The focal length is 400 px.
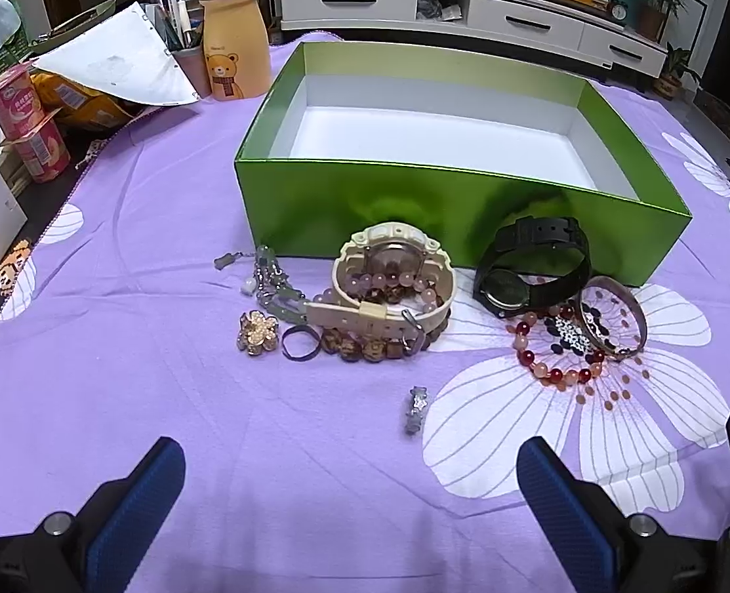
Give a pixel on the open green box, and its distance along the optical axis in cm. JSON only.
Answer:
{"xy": [454, 204], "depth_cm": 20.7}

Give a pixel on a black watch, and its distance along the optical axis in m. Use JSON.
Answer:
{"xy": [533, 269], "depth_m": 0.245}

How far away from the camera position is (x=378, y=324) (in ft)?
0.64

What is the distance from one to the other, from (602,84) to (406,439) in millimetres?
647

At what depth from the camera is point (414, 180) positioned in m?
0.20

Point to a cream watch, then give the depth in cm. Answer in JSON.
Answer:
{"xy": [392, 283], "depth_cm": 22.5}

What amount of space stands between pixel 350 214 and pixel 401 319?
0.07 m

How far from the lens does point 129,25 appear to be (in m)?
0.33

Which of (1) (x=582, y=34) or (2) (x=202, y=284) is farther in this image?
(1) (x=582, y=34)

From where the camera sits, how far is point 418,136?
1.112ft

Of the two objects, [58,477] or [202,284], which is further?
[202,284]

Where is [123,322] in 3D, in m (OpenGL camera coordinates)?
(-0.148, -0.014, -0.216)

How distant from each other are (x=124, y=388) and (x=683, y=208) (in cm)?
35.7

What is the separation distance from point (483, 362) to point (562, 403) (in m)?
0.05

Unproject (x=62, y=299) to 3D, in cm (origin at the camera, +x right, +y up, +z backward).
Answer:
(-21.1, 0.2, -22.4)

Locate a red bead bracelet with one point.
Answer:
[553, 368]

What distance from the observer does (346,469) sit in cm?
17.5

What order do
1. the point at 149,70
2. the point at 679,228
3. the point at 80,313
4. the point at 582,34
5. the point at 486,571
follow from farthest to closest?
the point at 582,34 → the point at 149,70 → the point at 80,313 → the point at 679,228 → the point at 486,571

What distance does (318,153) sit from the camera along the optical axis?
0.32 meters

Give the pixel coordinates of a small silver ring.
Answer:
(416, 408)

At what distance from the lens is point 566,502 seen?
3.05 inches

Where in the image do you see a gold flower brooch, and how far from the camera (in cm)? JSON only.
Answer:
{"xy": [258, 332], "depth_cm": 20.3}

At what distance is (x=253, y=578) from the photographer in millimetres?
141
